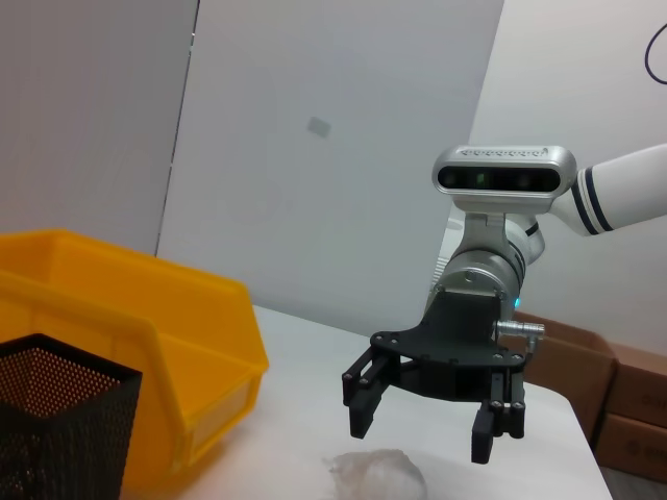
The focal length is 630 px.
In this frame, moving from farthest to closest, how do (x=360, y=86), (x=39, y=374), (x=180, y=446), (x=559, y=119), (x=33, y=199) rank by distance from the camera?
(x=559, y=119) → (x=360, y=86) → (x=33, y=199) → (x=180, y=446) → (x=39, y=374)

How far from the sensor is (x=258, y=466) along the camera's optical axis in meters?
0.484

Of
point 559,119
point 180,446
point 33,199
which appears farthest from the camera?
point 559,119

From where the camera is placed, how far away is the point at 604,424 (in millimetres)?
2398

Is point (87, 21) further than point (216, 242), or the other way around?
point (216, 242)

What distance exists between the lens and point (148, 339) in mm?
385

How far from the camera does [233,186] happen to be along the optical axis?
35.48 inches

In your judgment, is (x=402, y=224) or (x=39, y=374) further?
(x=402, y=224)

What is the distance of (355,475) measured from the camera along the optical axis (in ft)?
1.505

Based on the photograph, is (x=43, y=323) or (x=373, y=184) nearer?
(x=43, y=323)

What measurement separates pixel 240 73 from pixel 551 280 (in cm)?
213.9

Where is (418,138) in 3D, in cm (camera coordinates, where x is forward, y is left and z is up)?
(85.7, -12.4, 15.5)

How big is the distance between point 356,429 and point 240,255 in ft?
1.879

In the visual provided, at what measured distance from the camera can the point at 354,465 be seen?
0.511 metres

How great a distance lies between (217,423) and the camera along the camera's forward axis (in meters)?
0.449

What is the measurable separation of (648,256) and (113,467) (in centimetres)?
270.8

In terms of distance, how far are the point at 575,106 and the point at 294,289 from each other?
196.4 centimetres

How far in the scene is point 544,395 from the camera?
78.9 cm

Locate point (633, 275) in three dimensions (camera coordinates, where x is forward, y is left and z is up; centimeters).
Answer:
(264.7, -126.6, -9.3)

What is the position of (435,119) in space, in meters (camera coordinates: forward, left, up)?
(0.850, -0.145, 0.179)

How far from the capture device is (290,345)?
0.754 meters

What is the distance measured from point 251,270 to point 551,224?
202.7 cm

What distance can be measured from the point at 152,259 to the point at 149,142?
13.61 inches
